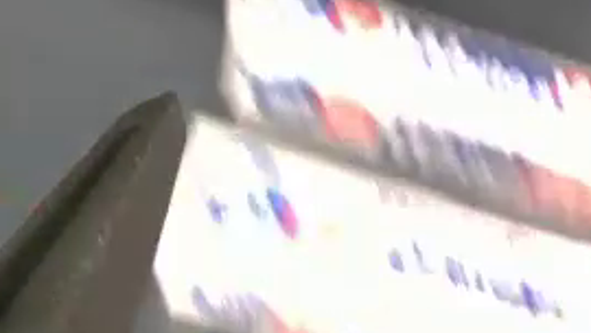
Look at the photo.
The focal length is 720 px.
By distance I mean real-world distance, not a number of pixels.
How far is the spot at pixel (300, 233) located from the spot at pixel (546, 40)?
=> about 20.7 centimetres
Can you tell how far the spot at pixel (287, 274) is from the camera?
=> about 25.9 centimetres
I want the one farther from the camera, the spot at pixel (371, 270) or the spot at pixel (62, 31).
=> the spot at pixel (62, 31)
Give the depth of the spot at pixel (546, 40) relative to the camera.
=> about 37.7 centimetres
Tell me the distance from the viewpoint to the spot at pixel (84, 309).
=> about 9.0 centimetres
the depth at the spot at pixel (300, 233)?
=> about 25.0 centimetres
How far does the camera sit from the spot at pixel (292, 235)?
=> about 25.1 centimetres
